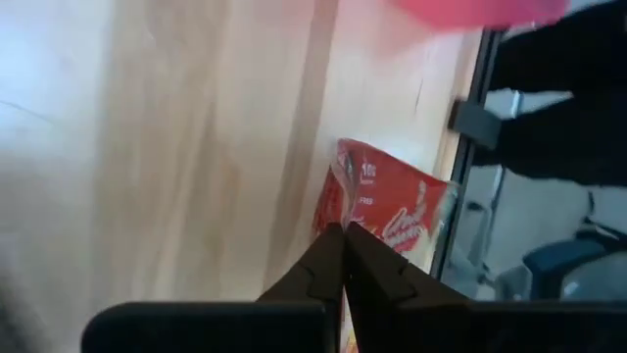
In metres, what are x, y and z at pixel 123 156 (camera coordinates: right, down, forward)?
(-0.086, -0.011, 0.141)

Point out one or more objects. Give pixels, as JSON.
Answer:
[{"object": "packet", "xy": [396, 212]}]

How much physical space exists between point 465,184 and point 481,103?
66 millimetres

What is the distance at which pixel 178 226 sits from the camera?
0.157 metres

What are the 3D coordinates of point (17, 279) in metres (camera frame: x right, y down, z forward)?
(-0.123, 0.041, 0.129)

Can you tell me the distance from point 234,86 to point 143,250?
91 mm

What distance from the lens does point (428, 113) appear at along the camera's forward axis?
9.02 inches

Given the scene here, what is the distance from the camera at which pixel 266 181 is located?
17.7 centimetres

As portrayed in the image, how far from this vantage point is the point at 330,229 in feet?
0.320

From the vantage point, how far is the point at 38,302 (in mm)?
134

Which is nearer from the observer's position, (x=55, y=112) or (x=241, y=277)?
(x=55, y=112)

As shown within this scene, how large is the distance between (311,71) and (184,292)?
0.137m

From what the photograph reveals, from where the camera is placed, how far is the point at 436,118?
23.4 cm

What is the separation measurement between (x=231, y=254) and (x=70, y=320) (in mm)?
75

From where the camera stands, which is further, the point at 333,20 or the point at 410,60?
the point at 410,60

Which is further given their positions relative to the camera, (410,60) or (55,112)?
(410,60)

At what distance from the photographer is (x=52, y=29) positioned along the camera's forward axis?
4.82 inches

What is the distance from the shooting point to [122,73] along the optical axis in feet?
0.446
